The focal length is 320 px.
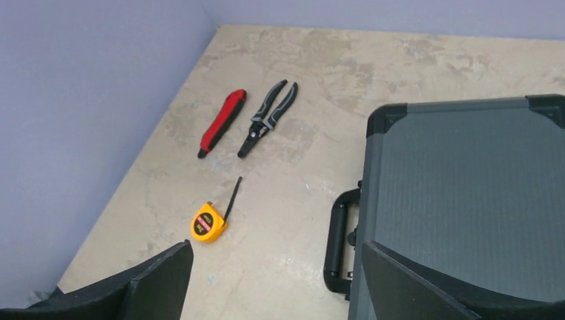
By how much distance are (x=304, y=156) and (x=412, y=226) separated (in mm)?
248

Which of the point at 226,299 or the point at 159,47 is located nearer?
the point at 226,299

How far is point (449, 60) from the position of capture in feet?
1.68

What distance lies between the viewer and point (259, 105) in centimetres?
64.1

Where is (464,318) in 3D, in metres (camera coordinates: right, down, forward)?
(0.038, 0.033, 0.066)

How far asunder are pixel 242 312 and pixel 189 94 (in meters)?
0.50

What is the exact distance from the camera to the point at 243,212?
1.788 feet

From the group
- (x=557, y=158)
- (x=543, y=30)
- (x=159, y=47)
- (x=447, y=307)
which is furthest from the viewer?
(x=159, y=47)

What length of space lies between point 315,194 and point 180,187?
28.3 cm

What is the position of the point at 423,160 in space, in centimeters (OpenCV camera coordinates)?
(15.5, 0.0, 35.5)

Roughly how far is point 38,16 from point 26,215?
36.1 cm

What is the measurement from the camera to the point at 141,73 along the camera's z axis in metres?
0.72

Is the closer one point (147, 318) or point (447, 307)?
point (447, 307)

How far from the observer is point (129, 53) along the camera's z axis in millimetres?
686

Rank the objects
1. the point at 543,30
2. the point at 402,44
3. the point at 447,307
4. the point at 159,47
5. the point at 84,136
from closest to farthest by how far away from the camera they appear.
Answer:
the point at 447,307
the point at 543,30
the point at 402,44
the point at 84,136
the point at 159,47

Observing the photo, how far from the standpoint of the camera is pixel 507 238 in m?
0.29

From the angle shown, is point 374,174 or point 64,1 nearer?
point 374,174

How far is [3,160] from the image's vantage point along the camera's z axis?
0.55 meters

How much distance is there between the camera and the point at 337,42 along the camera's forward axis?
63.0 centimetres

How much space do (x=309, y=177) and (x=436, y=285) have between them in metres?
0.44

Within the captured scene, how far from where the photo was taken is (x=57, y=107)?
0.60 m

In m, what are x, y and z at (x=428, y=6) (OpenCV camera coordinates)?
(0.232, -0.244, 0.512)

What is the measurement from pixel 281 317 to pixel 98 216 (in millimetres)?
496
